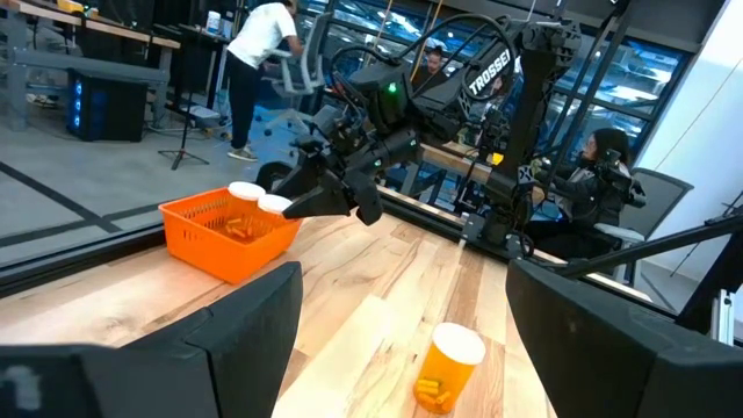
How far is the white cap located at 246,191 displaced sideways from the gripper fingers?
(a) left 0.172 m
(b) right 0.172 m
(a) left 0.172 m
you're the gripper. is the basket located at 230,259 less than 0.6 m from your fingertips?
(a) Yes
(b) No
(a) Yes
how far in front of the tool tip is the white cap located at 246,191, along the approach
(a) 0.357 m
(b) 0.543 m
(a) 0.357 m
